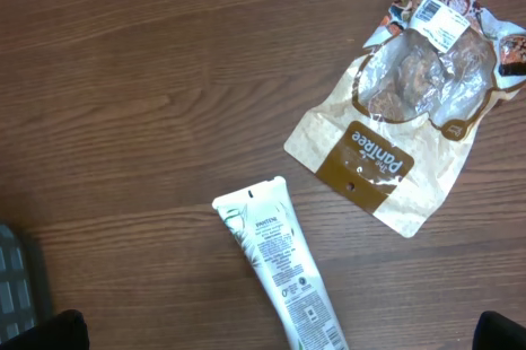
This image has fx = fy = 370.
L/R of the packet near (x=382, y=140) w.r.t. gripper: right
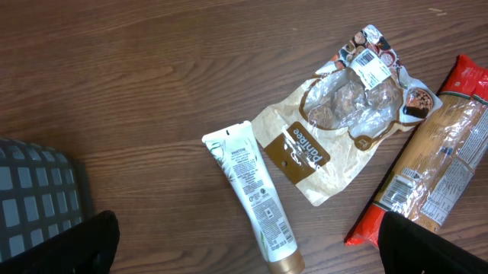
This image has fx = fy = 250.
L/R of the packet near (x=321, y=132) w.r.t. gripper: right
